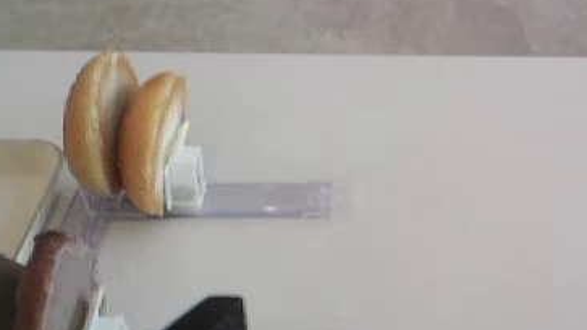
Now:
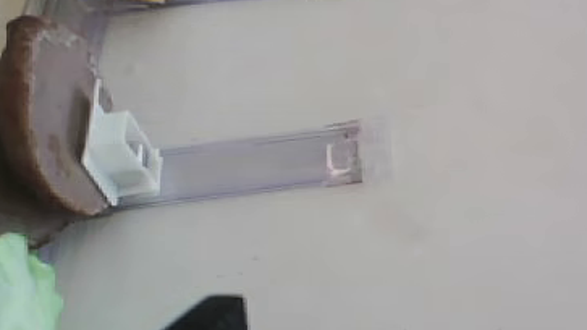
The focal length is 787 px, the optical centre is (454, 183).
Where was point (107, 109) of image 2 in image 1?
[101, 312]
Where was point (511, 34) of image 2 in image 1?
[465, 270]
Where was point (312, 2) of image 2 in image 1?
[294, 225]
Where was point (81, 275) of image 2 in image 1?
out of view
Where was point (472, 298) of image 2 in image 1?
out of view
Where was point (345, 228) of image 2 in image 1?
out of view
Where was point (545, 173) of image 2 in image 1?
out of view
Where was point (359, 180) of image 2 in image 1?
out of view
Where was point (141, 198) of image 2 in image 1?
out of view
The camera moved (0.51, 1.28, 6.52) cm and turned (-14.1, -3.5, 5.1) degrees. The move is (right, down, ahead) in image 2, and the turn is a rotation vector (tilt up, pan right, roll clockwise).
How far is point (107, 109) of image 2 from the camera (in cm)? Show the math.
In image 1: (101, 312)
Lens distortion: small
Without the rotation = (101, 312) rotated by (14.1, 3.5, -5.1) degrees = (166, 144)
Parallax in x = 166 − 107 = 59 px
Pixels from centre = 166 − 454 = -288 px
Depth = (focal length × move right − pixels from centre × move ahead) / parallax = (787 × 0.51 − (-288) × 6.52) / 59 = (401.37 − (-1877.76)) / 59 = 2279.13 / 59 = 38.6 cm
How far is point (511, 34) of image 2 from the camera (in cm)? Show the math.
In image 1: (465, 270)
Lens distortion: small
Without the rotation = (465, 270) rotated by (14.1, 3.5, -5.1) degrees = (513, 72)
Parallax in y = 72 − 34 = 38 px
Pixels from centre = 72 − 183 = -111 px
Depth = (focal length × move down − pixels from centre × move ahead) / parallax = (787 × 1.28 − (-111) × 6.52) / 38 = (1007.36 − (-723.72)) / 38 = 1731.08 / 38 = 45.6 cm
